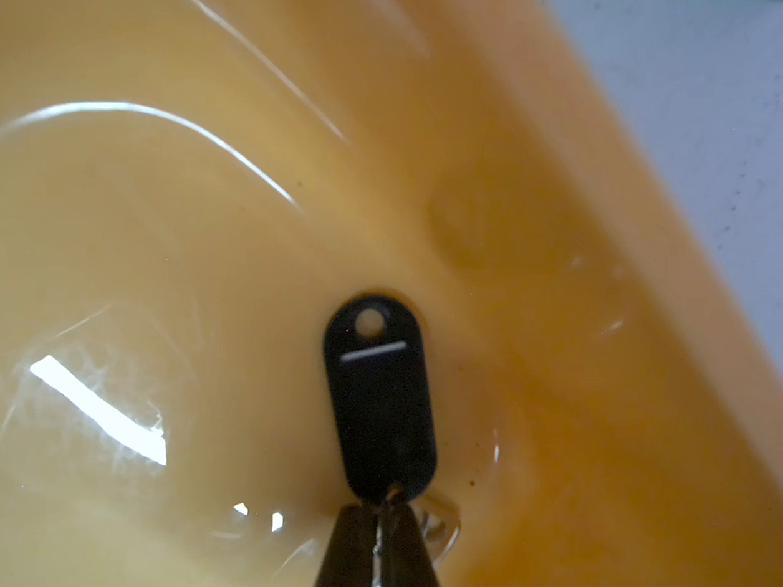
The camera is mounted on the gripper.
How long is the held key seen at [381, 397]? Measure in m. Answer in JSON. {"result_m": 0.045}
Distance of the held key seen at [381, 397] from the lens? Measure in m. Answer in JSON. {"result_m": 0.097}
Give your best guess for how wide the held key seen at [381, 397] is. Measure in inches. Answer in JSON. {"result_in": 0.9}
